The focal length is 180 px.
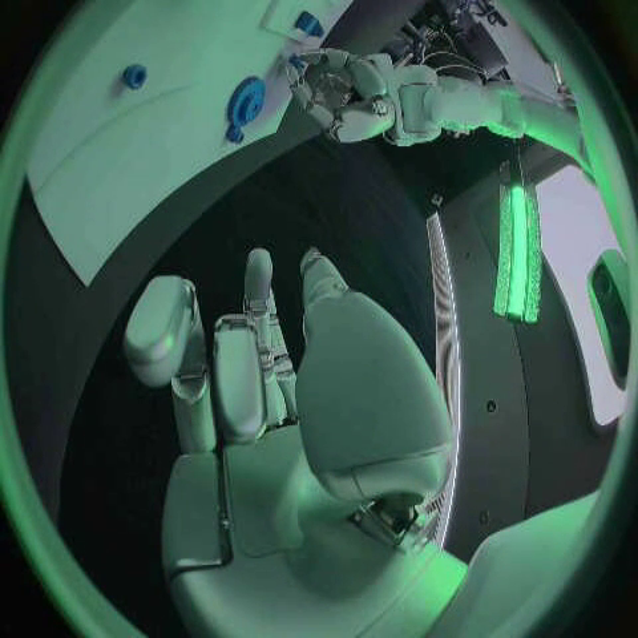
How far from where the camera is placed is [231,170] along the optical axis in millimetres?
273

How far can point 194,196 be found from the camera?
21.6 centimetres

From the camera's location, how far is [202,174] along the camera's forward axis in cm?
20.7

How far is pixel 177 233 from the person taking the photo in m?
0.222

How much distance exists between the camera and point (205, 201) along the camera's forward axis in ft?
0.821

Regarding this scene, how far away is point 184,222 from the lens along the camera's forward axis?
226mm

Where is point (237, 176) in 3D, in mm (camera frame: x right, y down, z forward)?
(-158, -234, 300)

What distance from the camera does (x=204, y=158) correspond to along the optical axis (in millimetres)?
168

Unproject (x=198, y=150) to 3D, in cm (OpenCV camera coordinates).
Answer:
(-13.9, -16.1, 15.0)

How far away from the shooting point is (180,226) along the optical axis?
22.1 cm

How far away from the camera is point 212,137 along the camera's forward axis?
0.154m
